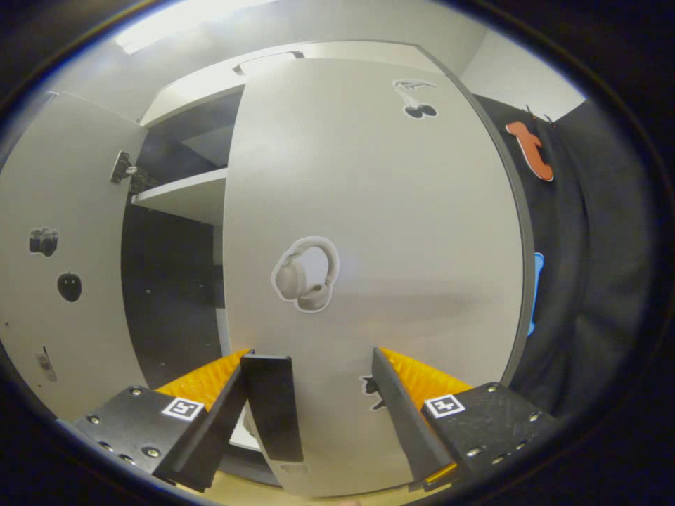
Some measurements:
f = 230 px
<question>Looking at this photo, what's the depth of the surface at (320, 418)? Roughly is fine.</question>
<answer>roughly 14 cm</answer>
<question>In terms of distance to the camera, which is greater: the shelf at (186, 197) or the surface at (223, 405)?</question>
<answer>the shelf at (186, 197)</answer>
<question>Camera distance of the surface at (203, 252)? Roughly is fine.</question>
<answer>roughly 45 cm</answer>
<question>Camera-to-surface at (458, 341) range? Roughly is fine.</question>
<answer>roughly 15 cm</answer>
